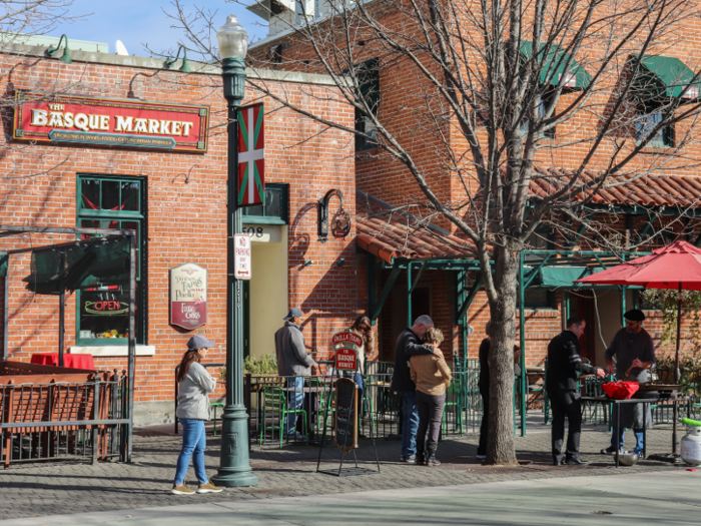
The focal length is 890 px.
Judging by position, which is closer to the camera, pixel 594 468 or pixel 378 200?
pixel 594 468

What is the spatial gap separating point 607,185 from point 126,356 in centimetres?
798

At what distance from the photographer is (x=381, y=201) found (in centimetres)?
1816

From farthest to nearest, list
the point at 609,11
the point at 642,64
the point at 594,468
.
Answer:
the point at 642,64, the point at 609,11, the point at 594,468

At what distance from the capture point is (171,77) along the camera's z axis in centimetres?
1506

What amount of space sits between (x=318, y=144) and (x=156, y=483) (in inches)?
320

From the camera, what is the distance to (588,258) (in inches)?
589

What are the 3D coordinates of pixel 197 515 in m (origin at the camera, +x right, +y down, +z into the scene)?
(-1.35, 2.24, 7.92)

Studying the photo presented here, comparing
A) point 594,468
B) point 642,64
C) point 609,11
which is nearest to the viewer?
point 594,468

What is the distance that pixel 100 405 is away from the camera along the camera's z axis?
36.6ft

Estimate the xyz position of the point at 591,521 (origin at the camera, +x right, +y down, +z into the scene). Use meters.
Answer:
(2.03, 2.18, 7.54)

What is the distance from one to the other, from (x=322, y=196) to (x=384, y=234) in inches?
51.1

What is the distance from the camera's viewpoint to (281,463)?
11016mm

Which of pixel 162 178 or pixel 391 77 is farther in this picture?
pixel 391 77

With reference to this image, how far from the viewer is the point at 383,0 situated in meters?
12.4

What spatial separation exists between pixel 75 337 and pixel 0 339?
112 centimetres

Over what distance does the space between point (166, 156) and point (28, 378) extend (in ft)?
17.3

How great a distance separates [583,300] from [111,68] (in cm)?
1114

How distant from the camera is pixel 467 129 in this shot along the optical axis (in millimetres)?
11273

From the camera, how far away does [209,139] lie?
50.0 feet

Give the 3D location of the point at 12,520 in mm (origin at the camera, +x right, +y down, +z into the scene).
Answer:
(-2878, 2191, 7609)

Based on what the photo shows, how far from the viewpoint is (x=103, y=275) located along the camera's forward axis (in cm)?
1250

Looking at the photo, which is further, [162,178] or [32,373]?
[162,178]
